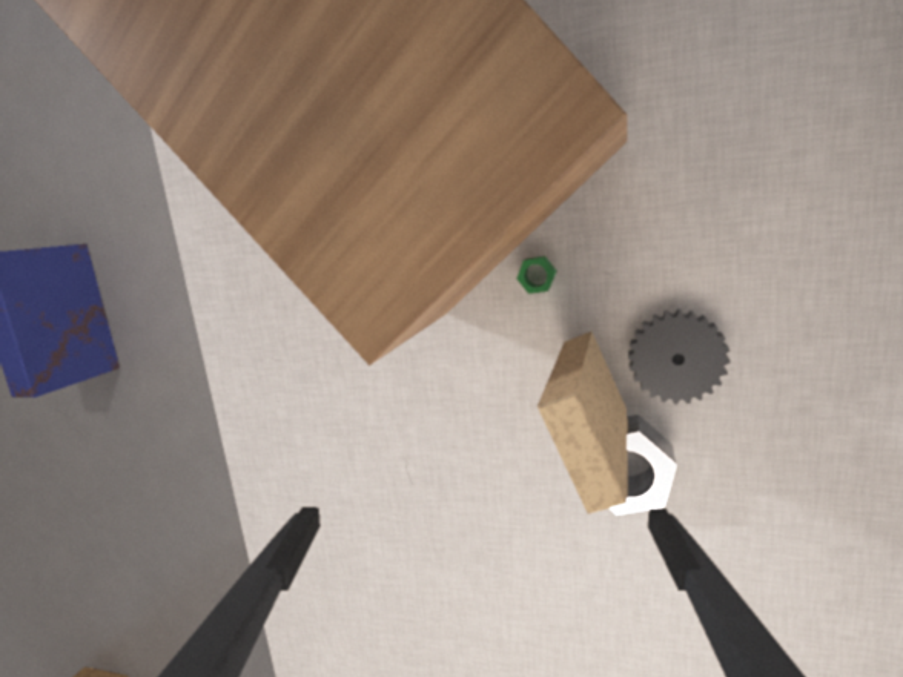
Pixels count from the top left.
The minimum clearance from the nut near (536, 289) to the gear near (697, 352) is 44 millimetres.
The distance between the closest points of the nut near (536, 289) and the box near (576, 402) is 27 millimetres.
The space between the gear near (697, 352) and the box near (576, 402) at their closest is 10 millimetres.
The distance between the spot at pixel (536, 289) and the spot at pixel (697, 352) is 77 millimetres.
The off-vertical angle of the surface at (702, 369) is 90°.
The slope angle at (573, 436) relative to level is 0°.
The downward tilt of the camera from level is 65°.
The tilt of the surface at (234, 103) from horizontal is 0°.
